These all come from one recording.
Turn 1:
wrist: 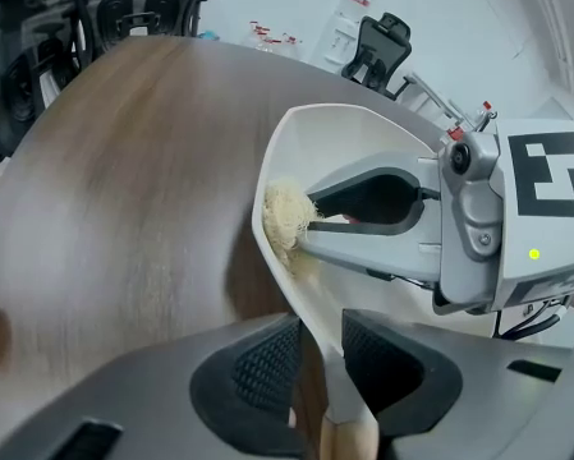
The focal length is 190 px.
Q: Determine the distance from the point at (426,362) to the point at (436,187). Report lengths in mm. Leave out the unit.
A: 106
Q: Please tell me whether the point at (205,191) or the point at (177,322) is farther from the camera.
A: point at (205,191)
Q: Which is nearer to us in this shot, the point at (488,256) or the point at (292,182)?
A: point at (488,256)
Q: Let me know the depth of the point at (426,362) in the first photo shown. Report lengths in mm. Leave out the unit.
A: 45
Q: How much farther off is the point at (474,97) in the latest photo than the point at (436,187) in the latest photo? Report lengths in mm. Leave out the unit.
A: 1784
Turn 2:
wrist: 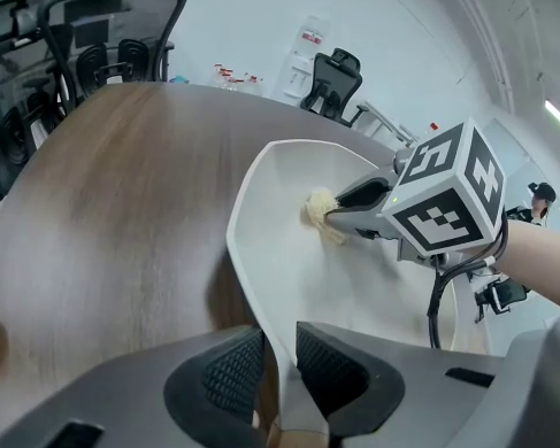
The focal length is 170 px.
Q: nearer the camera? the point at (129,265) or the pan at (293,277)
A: point at (129,265)
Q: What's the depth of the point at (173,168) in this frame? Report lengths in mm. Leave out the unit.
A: 228
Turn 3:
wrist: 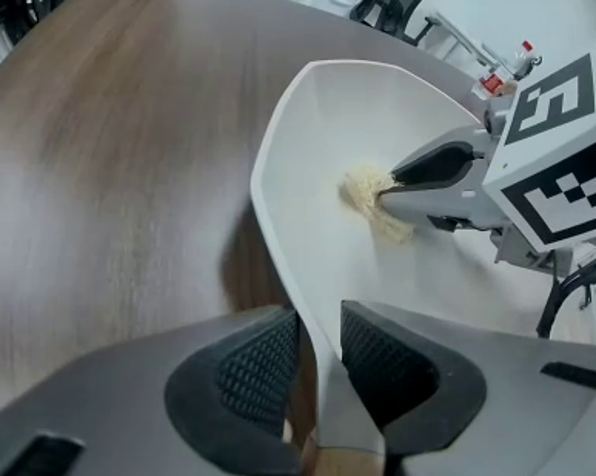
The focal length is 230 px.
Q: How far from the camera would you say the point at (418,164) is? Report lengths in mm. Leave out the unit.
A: 194
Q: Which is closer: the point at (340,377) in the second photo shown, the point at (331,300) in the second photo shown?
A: point at (340,377) in the second photo shown
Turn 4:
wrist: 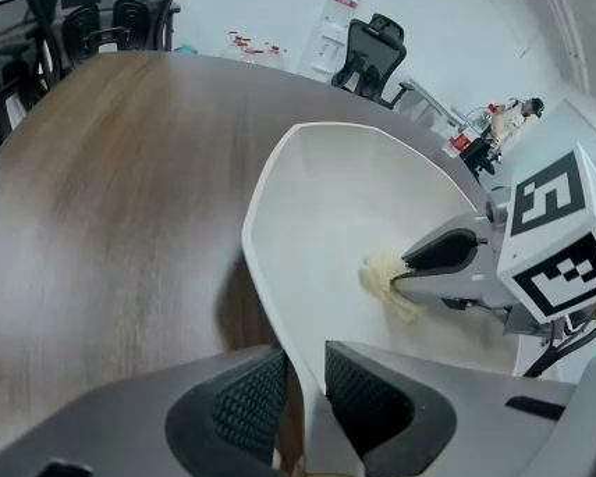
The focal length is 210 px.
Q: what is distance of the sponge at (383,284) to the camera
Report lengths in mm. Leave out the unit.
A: 205
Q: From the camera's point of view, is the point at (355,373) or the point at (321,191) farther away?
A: point at (321,191)
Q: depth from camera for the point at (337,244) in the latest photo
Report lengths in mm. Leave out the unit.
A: 208
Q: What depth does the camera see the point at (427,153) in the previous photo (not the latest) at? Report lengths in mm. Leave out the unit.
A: 190
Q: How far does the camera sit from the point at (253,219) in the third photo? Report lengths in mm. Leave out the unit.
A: 194
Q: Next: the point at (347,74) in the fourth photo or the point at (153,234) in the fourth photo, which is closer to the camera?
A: point at (153,234) in the fourth photo
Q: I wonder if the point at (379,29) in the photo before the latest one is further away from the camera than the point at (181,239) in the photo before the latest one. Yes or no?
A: Yes.
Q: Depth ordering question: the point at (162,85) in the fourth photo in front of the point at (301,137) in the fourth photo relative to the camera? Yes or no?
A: No.
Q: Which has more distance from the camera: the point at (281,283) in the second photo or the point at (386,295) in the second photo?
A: point at (386,295) in the second photo
